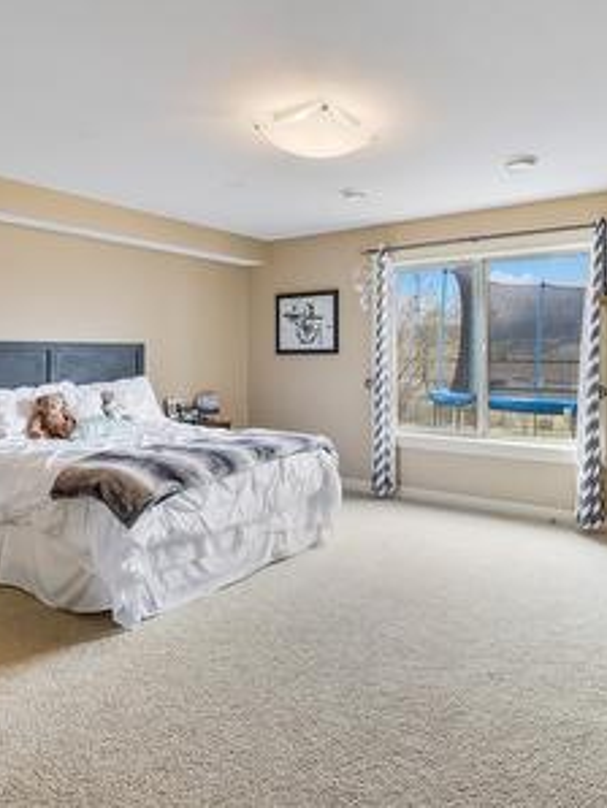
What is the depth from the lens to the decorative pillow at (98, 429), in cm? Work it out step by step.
Edges: (71, 434), (134, 427)
Physical size parallel to the image plane ≈ 41.9 cm
Size in pixels = √((134 - 71)² + (434 - 427)²) = 63 px
Focal length ≈ 580 px
Depth = focal length × physical size / size in pixels = 580 × 41.9 / 63 = 385.7 cm
